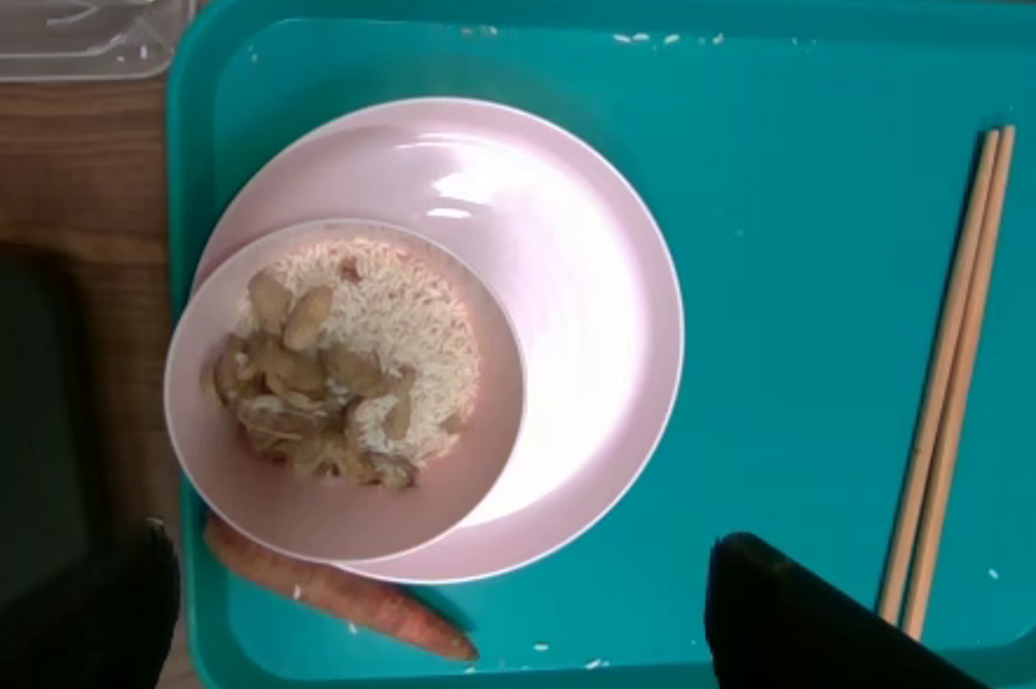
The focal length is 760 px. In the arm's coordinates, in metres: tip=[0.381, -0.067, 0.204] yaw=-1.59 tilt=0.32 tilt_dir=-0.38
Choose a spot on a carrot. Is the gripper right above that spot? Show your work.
Carrot: at (357, 598)
Where the gripper would land: (385, 303)
Error right in the image: about -0.012 m
Error up in the image: about -0.116 m
Image right, in the arm's axes = (cos(yaw), sin(yaw)) = (cos(-1.59), sin(-1.59)) = (-0.019, -1.000)
Image up, in the arm's axes = (-sin(yaw), cos(yaw)) = (1.000, -0.019)
Move = error right * image right + error up * image up = -0.012 * (-0.019, -1.000) + (-0.116) * (1.000, -0.019) = (-0.116, 0.014) m
Goal = tip + move = (0.381, -0.067) + (-0.116, 0.014) = (0.265, -0.053) m
Distance to move = sqrt((-0.116)^2 + 0.014^2) = 0.117 m
Lined up (within 0.02 m)? 0.117 >= 0.02, so no
